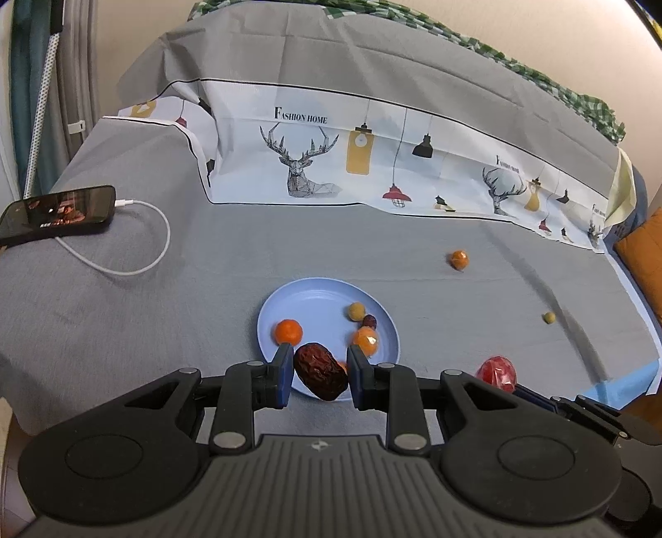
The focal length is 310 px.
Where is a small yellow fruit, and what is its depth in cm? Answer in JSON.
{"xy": [357, 311], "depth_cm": 44.9}
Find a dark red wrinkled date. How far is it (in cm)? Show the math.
Pixel: (318, 371)
Edge pixels: (304, 384), (334, 359)
Apparent size = sqrt((334 - 304)**2 + (384 - 359)**2) = 39 px
Actual size ~ 1.7 cm
Depth = focal length * actual size / apparent size = 310 * 1.7 / 39 = 13.5 cm
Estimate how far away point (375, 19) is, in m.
0.542
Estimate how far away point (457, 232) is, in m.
0.695
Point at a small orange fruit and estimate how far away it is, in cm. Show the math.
Pixel: (288, 331)
Edge pixels: (274, 331), (302, 333)
Apparent size = sqrt((302 - 274)**2 + (333 - 331)**2) = 28 px
Actual size ~ 3.7 cm
Depth = focal length * actual size / apparent size = 310 * 3.7 / 28 = 41.0 cm
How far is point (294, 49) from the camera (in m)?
0.556
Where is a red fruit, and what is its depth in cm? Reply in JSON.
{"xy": [497, 371], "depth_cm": 17.8}
